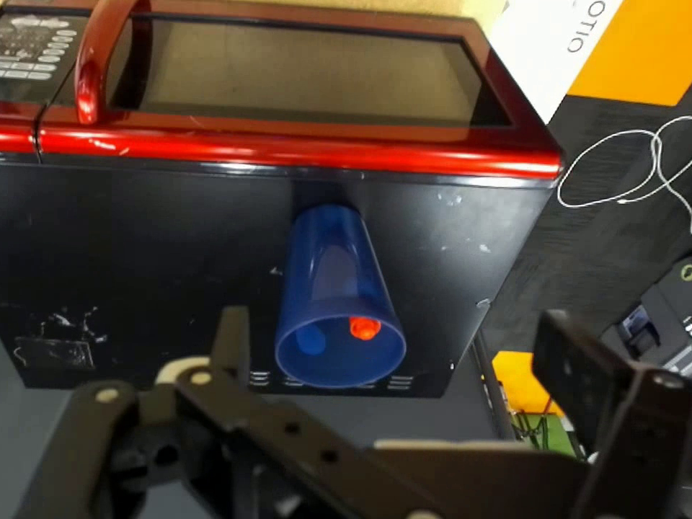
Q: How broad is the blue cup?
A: approximately 0.072 m
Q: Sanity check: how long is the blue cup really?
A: approximately 0.130 m
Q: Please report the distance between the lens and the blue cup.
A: approximately 0.391 m
